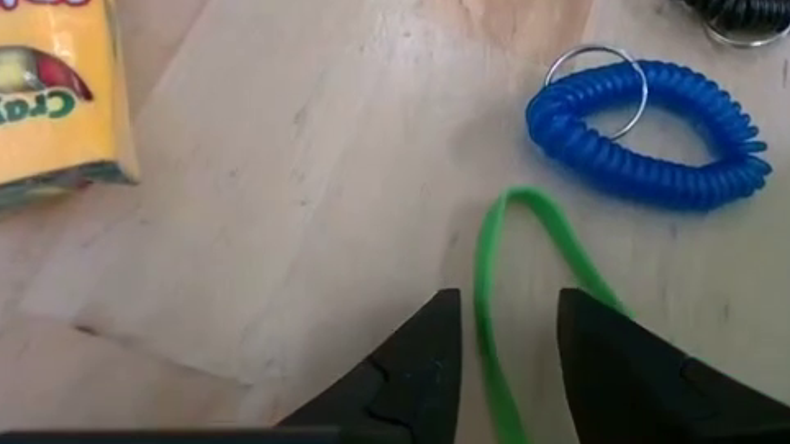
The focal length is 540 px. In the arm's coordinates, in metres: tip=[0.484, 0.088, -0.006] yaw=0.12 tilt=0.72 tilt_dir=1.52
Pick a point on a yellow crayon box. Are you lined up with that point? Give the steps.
Yellow crayon box: at (40, 141)
Spot straight below the gripper: (516, 323)
Error right in the picture: about -0.084 m
Error up in the picture: about 0.022 m
Picture right, in the arm's axes = (cos(yaw), sin(yaw)) = (cos(0.12), sin(0.12)) = (0.993, 0.120)
Picture up, in the arm's axes = (-sin(yaw), cos(yaw)) = (-0.120, 0.993)
Move = error right * picture right + error up * picture up = -0.084 * (0.993, 0.120) + 0.022 * (-0.120, 0.993) = (-0.086, 0.012) m
New position = tip + move = (0.484, 0.088) + (-0.086, 0.012) = (0.398, 0.100) m
Length of the move = sqrt((-0.086)^2 + 0.012^2) = 0.087 m
Lined up (within 0.02 m)? 0.087 >= 0.02, so no
